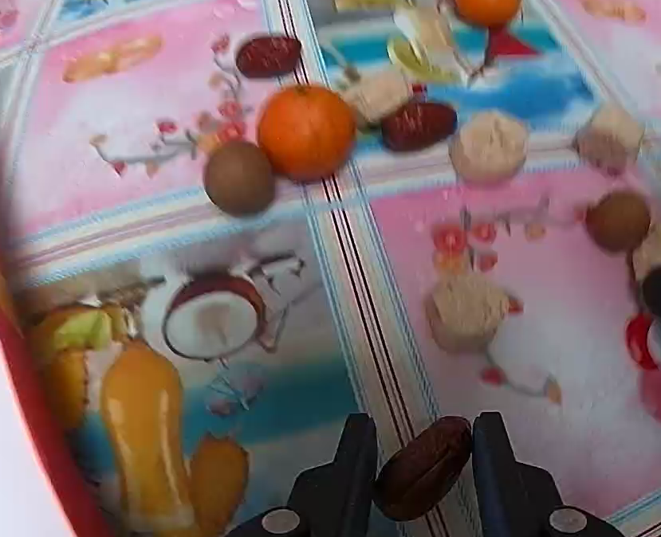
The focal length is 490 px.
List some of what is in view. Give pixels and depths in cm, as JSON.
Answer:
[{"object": "dark brown date", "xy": [425, 469], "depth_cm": 11.3}]

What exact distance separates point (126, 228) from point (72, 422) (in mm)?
70

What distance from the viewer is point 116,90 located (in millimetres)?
202

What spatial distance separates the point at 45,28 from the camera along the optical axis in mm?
234

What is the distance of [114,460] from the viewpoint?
0.430ft

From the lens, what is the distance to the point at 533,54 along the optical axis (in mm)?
212

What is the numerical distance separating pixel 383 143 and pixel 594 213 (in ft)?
0.27

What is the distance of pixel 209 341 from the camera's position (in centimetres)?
14.8

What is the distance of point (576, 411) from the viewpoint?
13.4cm

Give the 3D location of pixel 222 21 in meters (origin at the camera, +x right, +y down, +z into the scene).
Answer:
(-0.059, -0.123, 0.222)

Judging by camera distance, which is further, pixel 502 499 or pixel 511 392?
pixel 511 392

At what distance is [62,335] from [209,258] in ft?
0.19

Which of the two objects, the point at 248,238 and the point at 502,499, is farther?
the point at 248,238

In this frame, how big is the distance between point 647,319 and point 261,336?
5.22 inches

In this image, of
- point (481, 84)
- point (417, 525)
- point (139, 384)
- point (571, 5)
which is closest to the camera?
point (417, 525)

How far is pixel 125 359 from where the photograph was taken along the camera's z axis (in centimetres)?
14.6

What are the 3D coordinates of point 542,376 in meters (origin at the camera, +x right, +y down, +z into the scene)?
(0.065, 0.034, 0.140)

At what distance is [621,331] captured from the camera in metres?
0.15
